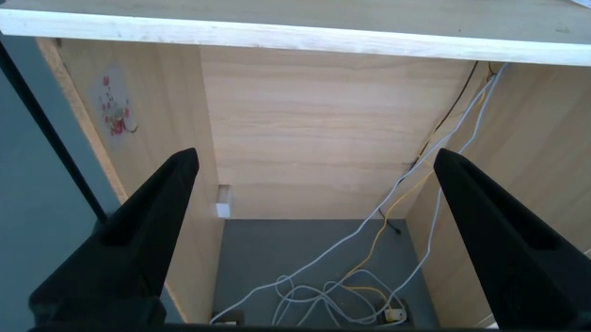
Operator: closest to cam between the spot at pixel column 527, row 194 and the spot at pixel column 427, row 222?
Robot: spot at pixel column 527, row 194
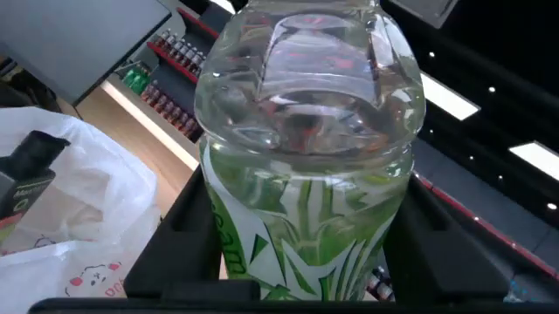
Operator: closest to cam between the spot at pixel column 99, row 201 and the spot at pixel column 196, row 36?
Robot: spot at pixel column 99, row 201
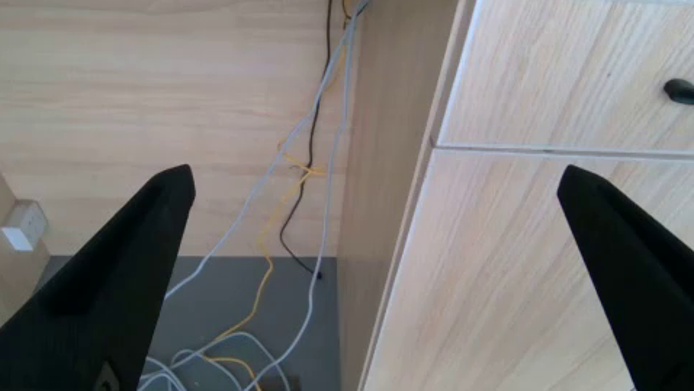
Operator: closest to cam between the spot at pixel column 105, row 156 and the spot at pixel column 280, row 242?
Robot: spot at pixel column 105, row 156
